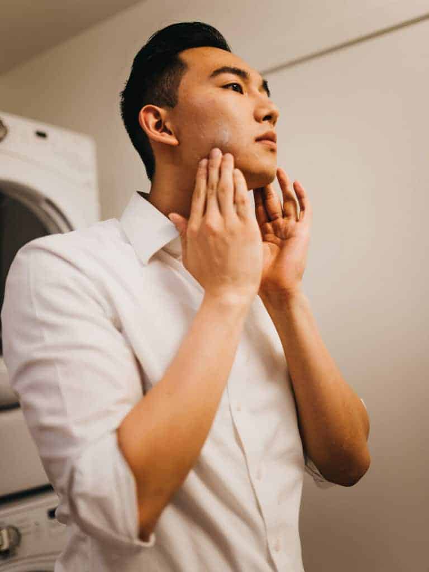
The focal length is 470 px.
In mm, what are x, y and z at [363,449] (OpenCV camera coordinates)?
(239, 263, 759)

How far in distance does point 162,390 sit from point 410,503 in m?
0.99

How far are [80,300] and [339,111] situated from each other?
3.58 ft

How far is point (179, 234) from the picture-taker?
2.51ft

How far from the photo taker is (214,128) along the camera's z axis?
0.79 meters

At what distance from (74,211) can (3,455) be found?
695 millimetres

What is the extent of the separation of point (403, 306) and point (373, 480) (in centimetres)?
47

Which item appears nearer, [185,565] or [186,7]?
[185,565]

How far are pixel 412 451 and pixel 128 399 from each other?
959 millimetres

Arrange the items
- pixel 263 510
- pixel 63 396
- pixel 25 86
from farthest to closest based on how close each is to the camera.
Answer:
pixel 25 86 → pixel 263 510 → pixel 63 396

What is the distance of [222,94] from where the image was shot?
0.80 m

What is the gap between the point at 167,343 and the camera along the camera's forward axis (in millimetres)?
659

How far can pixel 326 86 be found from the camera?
4.63ft

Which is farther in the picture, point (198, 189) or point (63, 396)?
point (198, 189)

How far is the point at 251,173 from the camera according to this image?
0.79m

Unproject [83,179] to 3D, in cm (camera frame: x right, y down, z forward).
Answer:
(-41, -33, 147)

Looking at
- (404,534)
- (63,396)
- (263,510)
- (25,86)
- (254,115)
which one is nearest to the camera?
(63,396)

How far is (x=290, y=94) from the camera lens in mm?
1465

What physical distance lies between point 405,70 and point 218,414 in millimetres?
1131

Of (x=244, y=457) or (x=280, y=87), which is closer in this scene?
(x=244, y=457)

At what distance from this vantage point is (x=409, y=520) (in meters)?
1.21

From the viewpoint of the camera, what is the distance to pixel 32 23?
1914 millimetres

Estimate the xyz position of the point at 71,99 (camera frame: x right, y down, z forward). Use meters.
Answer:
(-0.61, -0.79, 2.02)
